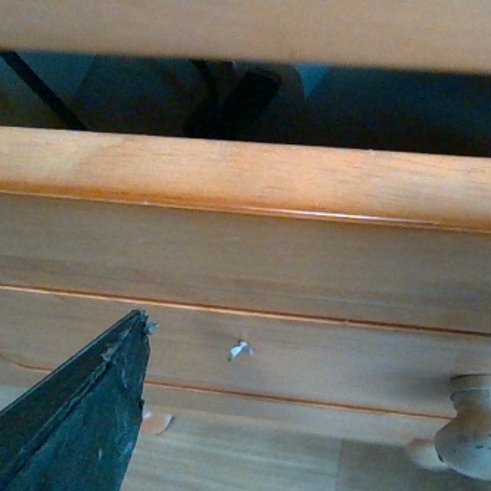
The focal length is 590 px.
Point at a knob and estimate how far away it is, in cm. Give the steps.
Position in the image: (490, 426)
Edges: (476, 479), (483, 373)
Apparent size = sqrt((483 - 476)**2 + (479 - 373)**2) = 106 px
Physical size ~ 2.1 cm
Depth = focal length * physical size / apparent size = 590 * 2.1 / 106 = 11.7 cm
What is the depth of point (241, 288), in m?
0.106
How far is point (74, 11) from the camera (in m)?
0.097
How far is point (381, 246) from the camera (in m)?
0.086
